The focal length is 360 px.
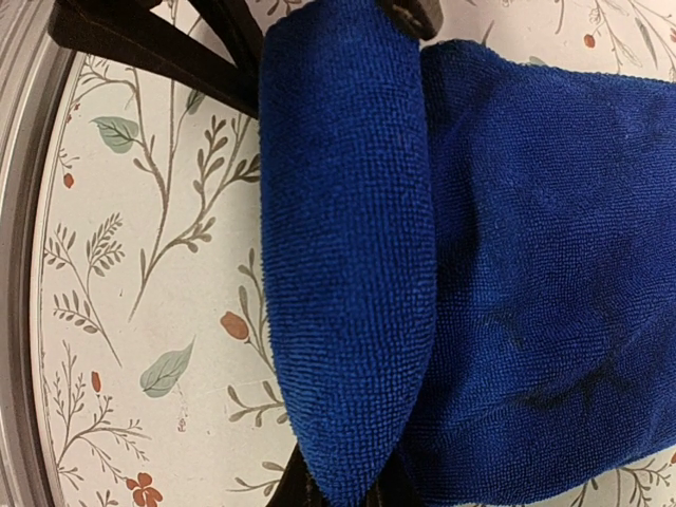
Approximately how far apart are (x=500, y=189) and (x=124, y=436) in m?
0.160

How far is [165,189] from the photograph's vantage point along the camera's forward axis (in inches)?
4.71

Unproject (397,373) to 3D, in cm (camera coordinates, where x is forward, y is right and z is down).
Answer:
(6.2, 1.0, 2.2)

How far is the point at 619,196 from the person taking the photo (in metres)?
0.089

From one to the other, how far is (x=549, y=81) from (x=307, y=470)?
0.132 m

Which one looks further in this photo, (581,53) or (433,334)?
(581,53)

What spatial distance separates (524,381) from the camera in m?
0.086

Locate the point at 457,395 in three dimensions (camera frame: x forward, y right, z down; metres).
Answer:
(0.089, 0.032, 0.039)

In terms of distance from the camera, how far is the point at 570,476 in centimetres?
7.7

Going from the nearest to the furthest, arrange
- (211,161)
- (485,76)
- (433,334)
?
(433,334), (485,76), (211,161)

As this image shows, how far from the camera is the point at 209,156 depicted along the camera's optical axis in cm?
11.9

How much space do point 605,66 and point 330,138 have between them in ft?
0.422

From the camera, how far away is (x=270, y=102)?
79 mm

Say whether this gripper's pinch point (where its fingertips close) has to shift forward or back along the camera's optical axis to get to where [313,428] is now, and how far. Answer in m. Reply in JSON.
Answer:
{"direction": "back", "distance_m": 0.031}

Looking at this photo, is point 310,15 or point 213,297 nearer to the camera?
point 310,15

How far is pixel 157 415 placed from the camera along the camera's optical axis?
0.111 meters

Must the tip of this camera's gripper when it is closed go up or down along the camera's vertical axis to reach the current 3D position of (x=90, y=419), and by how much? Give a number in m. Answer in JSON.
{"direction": "down", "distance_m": 0.018}

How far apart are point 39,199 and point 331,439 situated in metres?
0.168

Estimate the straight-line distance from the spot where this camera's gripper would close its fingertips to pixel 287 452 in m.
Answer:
0.026

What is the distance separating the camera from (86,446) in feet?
0.371

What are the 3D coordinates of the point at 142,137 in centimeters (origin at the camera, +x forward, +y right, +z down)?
(12.4, -7.9, -4.5)

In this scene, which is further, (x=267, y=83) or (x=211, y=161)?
(x=211, y=161)

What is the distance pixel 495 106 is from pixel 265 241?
0.079m

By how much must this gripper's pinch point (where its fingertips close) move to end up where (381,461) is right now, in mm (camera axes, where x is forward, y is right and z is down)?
(-33, 7, -12)

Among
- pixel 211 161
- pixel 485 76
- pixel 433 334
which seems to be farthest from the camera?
pixel 211 161

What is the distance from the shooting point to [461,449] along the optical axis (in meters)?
0.085

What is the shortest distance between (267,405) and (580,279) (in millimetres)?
103
